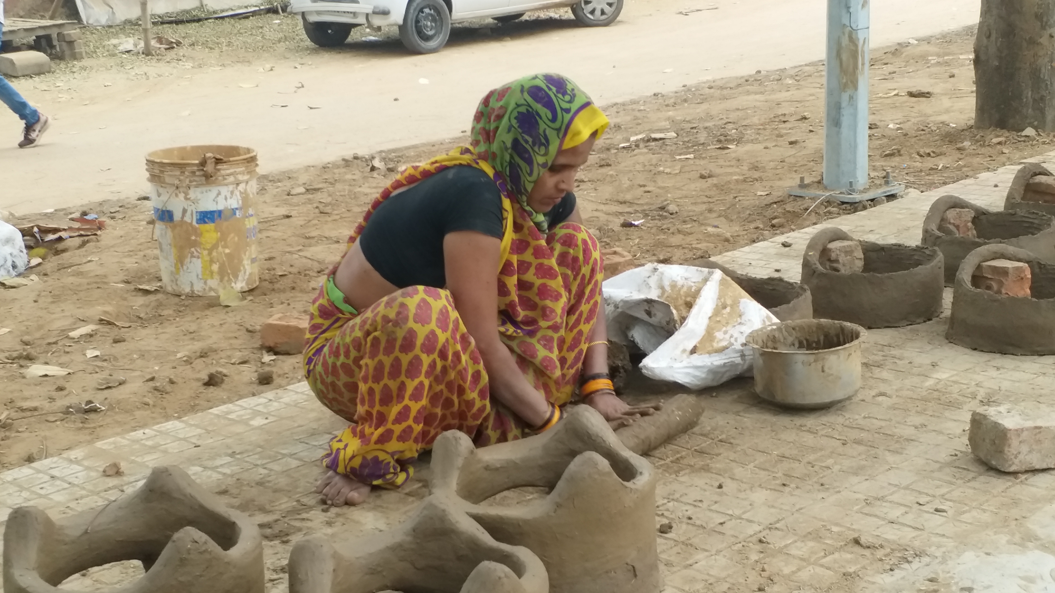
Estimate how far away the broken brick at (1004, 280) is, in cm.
403.5
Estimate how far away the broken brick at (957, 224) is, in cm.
480.1
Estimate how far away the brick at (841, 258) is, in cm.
445.7
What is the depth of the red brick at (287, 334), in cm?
486.7
